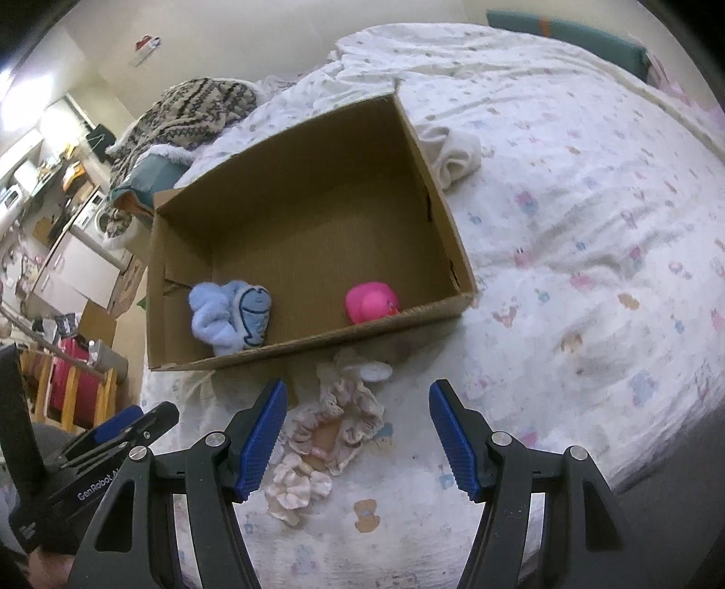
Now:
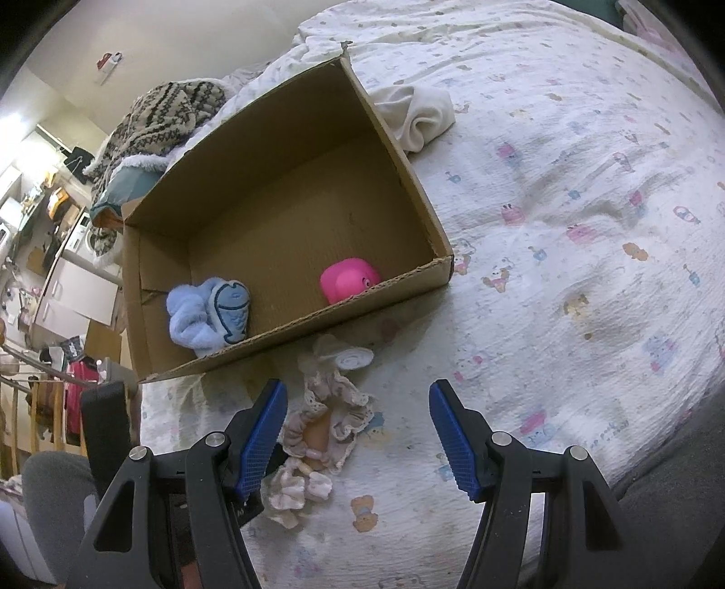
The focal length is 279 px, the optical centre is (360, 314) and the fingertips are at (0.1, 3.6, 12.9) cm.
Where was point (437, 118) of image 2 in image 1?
[466, 160]
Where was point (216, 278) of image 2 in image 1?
[240, 281]
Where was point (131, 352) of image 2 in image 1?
[148, 339]
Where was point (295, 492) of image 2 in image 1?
[301, 491]
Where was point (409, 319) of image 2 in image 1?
[424, 342]
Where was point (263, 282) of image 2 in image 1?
[285, 292]
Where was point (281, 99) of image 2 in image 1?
[329, 124]
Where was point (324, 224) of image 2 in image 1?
[352, 246]
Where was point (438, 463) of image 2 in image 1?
[439, 472]
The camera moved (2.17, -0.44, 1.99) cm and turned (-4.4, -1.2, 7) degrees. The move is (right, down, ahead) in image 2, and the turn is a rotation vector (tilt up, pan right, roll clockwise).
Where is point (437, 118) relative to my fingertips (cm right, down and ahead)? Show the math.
Match in image 1: (466, 160)
Lens distortion: large, but it has little effect on this depth
Without the rotation = (466, 160) rotated by (4.4, 1.2, -7) degrees = (456, 116)
Disparity in x = 456 − 437 = 19 px
Pixels from centre = 456 − 360 = 96 px
Depth = (focal length × move right − pixels from centre × move ahead) ÷ disparity = (279 × 2.17 − 96 × 1.99) ÷ 19 = (605.43 − 191.04) ÷ 19 = 414.39 ÷ 19 = 21.8 cm
Right of the camera ≈ 7.6 cm
Down from the camera ≈ -19.4 cm
From the fingertips = (right, down, depth) − fingertips = (7.6, -19.4, 21.8) − (0.1, 3.6, 12.9) = (7.5, -23.0, 8.9) cm
Between the fingers? no
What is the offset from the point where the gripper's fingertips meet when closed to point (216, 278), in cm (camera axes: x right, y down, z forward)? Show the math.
Match in image 1: (240, 281)
Lens distortion: too large to triangulate
Depth ≈ 26.2 cm
Right of the camera ≈ -15.0 cm
Down from the camera ≈ -3.7 cm
From the fingertips = (right, down, depth) − fingertips = (-15.0, -3.7, 26.2) − (0.1, 3.6, 12.9) = (-15.1, -7.3, 13.3) cm
Between the fingers? no
